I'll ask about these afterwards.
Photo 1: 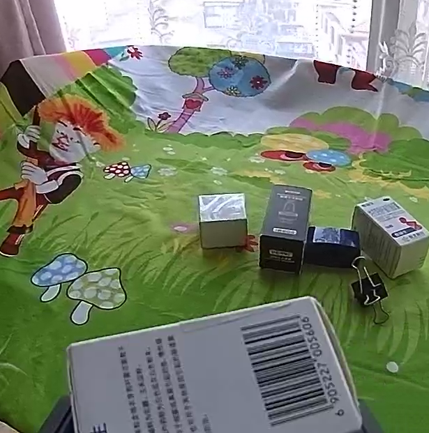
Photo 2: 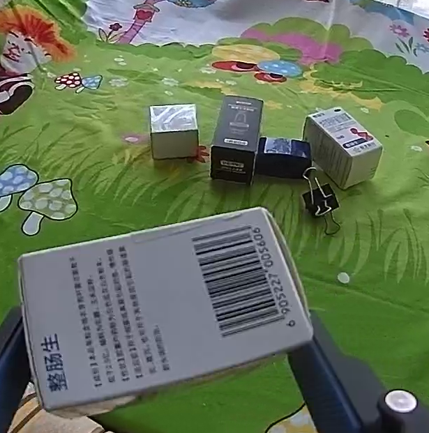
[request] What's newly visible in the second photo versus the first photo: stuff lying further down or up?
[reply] down
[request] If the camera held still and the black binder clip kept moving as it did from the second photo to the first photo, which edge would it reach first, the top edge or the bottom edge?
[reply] the bottom edge
